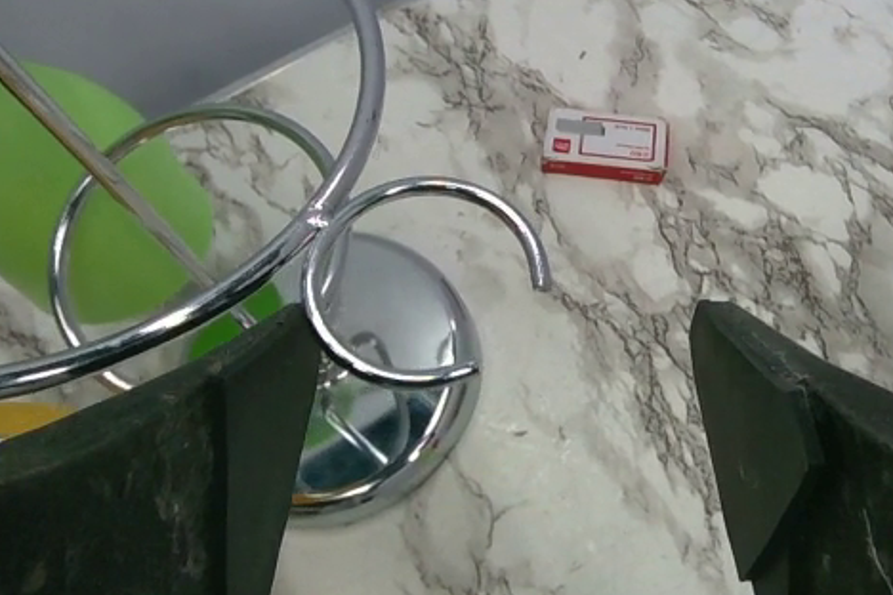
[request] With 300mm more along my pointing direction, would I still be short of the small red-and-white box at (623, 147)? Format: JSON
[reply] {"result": false}
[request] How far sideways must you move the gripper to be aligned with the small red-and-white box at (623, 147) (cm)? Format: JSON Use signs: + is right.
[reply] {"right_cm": 5.7}
